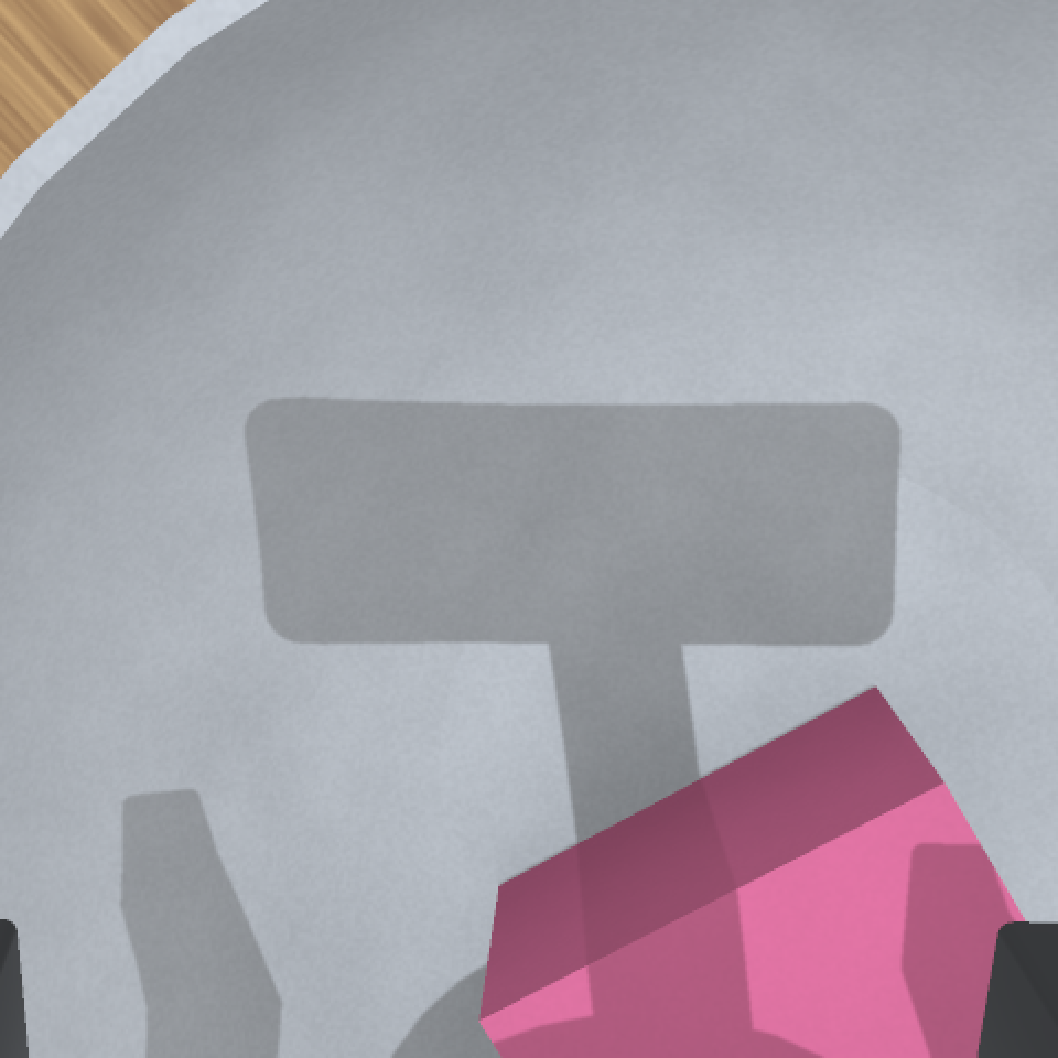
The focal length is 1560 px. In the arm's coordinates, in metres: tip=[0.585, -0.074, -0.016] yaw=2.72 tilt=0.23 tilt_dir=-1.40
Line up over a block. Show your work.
Block: pixel (761, 913)
Where the gripper would land: (535, 729)
Offset right in the picture ≈ 0.024 m
Offset up in the picture ≈ -0.007 m
Picture right, in the arm's axes = (cos(yaw), sin(yaw)) = (cos(2.72), sin(2.72)) = (-0.912, 0.409)
Picture up, in the arm's axes = (-sin(yaw), cos(yaw)) = (-0.409, -0.912)
Move = offset right * picture right + offset up * picture up = 0.024 * (-0.912, 0.409) + (-0.007) * (-0.409, -0.912) = (-0.019, 0.016) m
Target = tip + move = (0.585, -0.074) + (-0.019, 0.016) = (0.566, -0.058) m
Length of the move = sqrt((-0.019)^2 + 0.016^2) = 0.025 m
Lined up to begin with (within 0.02 m)? 0.025 >= 0.02, so no
